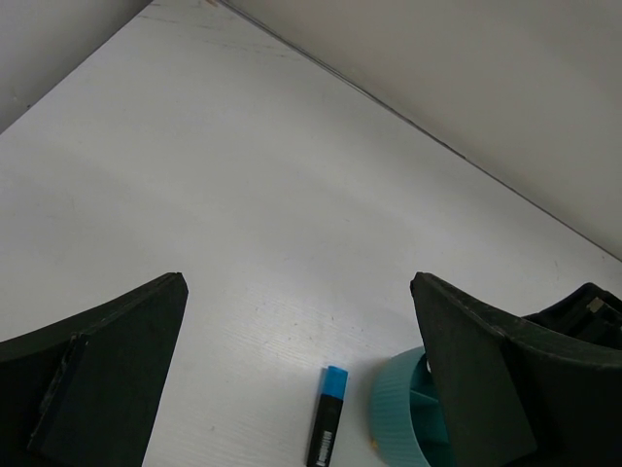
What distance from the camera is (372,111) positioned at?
0.680m

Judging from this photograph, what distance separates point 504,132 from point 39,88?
72.5 cm

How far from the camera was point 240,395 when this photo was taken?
39.0cm

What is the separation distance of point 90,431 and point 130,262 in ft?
1.126

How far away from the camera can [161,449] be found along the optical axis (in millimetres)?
342

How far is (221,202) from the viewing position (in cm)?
47.4

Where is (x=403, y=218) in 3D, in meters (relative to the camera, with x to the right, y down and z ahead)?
(0.142, -0.032, 0.599)

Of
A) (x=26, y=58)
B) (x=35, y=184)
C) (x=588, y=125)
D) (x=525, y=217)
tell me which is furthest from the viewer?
(x=525, y=217)

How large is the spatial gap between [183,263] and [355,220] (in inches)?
9.85

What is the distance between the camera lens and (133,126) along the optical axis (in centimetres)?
46.6

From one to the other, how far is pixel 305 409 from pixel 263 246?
0.193m

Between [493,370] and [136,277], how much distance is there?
1.258 feet

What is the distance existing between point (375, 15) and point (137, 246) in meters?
0.506

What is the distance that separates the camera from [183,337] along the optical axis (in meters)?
0.390

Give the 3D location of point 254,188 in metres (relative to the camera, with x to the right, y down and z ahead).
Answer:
(-0.079, -0.067, 0.504)

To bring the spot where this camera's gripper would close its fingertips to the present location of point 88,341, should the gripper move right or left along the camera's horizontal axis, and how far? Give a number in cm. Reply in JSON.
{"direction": "left", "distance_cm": 4.6}

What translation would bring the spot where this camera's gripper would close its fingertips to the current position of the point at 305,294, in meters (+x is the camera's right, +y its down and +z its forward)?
(-0.004, 0.052, 0.320)

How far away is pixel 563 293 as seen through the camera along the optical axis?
69.2 centimetres

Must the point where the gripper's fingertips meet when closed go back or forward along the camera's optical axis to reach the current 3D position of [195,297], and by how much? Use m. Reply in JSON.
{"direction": "forward", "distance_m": 0.263}

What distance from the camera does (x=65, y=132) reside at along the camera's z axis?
427mm

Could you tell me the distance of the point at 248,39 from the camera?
0.623 meters

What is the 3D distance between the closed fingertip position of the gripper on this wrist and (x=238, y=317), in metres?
0.293

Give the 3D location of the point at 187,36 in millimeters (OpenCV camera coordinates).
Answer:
(-191, -304, 567)

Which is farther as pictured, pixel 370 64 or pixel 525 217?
pixel 525 217

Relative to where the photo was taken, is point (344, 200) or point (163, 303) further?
point (344, 200)

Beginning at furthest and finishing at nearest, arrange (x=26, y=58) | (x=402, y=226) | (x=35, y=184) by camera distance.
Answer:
(x=402, y=226)
(x=26, y=58)
(x=35, y=184)

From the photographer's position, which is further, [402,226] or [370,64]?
[370,64]
